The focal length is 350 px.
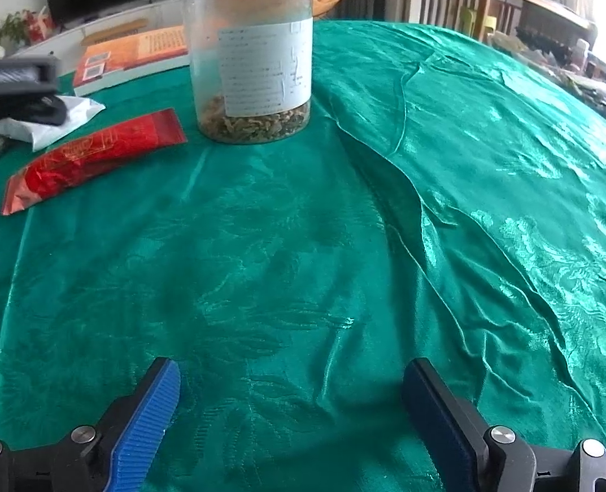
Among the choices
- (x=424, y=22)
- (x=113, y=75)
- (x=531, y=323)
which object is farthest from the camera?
(x=424, y=22)

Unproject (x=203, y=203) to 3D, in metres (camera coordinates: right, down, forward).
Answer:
(-0.053, -0.023, 0.180)

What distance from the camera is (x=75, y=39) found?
1839mm

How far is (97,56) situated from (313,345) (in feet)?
1.480

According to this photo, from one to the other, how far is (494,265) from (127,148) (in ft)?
0.715

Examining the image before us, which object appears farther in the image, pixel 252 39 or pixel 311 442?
pixel 252 39

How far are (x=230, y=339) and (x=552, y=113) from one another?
41.4cm

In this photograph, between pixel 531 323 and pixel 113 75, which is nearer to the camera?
pixel 531 323

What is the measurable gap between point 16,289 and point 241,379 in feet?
0.443

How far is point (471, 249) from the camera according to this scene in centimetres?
15.8

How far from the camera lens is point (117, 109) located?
27.6cm

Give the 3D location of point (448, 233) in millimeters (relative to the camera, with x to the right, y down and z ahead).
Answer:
(73, -7, 165)

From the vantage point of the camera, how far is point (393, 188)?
0.594 feet

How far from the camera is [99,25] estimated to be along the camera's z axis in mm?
1863

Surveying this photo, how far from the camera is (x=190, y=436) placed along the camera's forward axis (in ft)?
0.327

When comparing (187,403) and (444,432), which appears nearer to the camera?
(444,432)

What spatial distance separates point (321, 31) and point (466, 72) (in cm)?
22.3

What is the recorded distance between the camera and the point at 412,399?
0.332ft

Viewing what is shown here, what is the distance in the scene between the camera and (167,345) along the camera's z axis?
0.123 metres

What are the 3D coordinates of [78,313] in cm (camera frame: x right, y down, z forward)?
(-10.0, 2.9, 13.1)

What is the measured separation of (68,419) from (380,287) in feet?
0.452

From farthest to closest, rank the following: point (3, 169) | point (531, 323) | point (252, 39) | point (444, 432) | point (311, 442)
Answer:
point (3, 169) → point (252, 39) → point (531, 323) → point (311, 442) → point (444, 432)

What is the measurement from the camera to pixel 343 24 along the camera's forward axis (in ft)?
1.665
